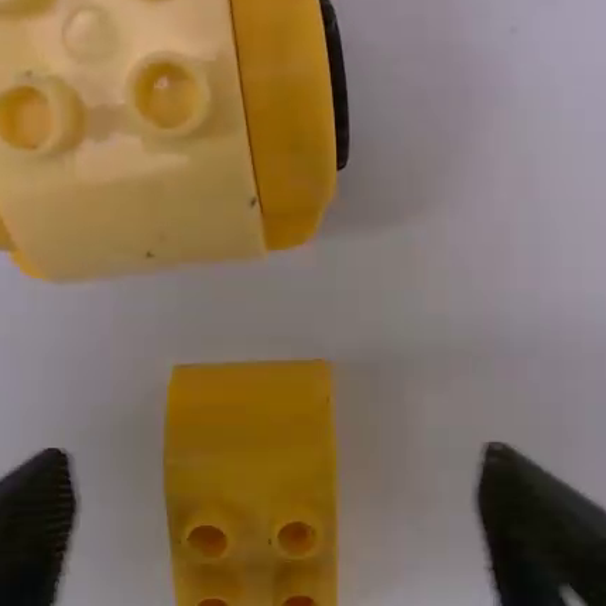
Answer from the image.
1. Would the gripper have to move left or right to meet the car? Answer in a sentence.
For alignment with the car, the direction of travel is left.
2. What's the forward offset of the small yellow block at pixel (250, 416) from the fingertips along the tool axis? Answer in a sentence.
For the fingertips to be even with the small yellow block, the arm must advance 0.8 cm.
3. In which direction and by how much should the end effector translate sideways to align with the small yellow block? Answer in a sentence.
The left/right gap between the gripper fingers and the small yellow block measures 0.4 cm to the left.
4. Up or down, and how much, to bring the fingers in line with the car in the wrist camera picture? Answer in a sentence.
To line the gripper up with the car in its own frame, it must move 5.2 cm up.
